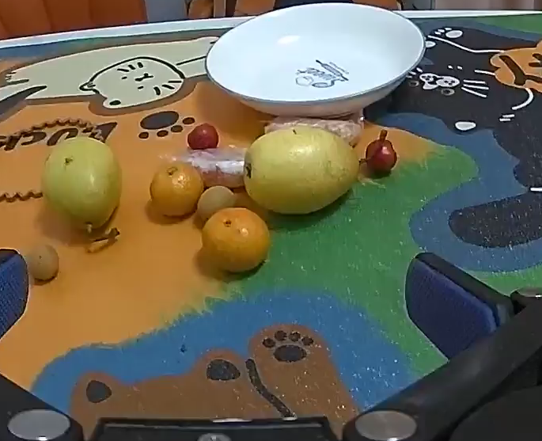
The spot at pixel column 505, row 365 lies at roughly 7.4 cm from the camera.
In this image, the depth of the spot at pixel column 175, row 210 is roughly 42.9 cm.
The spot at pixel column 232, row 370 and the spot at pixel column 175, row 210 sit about 14.2 cm from each other.
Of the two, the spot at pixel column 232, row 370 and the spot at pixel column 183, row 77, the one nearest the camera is the spot at pixel column 232, row 370.
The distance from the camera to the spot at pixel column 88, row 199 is 40.7 cm.
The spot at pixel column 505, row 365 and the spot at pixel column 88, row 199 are 37.2 cm apart.
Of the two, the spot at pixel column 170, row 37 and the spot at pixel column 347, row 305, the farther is the spot at pixel column 170, row 37.
